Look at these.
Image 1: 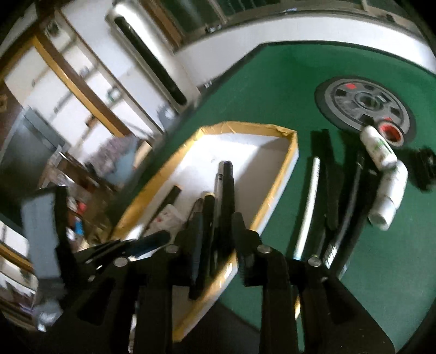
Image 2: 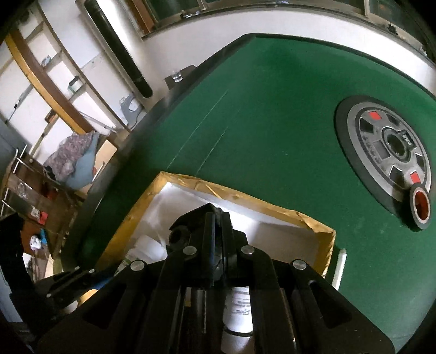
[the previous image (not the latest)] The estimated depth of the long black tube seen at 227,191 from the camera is 20.6 centimeters.
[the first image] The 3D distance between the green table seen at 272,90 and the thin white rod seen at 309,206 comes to 28.0 centimeters.
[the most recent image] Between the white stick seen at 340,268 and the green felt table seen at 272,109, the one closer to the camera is the white stick.
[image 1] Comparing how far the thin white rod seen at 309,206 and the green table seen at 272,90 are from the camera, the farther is the green table.
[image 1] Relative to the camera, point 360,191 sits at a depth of 13.5 centimeters.
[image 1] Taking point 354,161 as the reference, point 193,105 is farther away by 28.4 centimeters.
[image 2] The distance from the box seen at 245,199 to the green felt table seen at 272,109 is 16.6 centimeters.
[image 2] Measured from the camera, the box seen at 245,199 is 12.8 centimeters away.
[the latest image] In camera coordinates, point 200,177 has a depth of 20.2 centimeters.
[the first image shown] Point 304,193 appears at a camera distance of 18.1 centimeters.
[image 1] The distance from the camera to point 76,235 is 115.4 centimeters.
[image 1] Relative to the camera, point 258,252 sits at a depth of 7.8 centimeters.
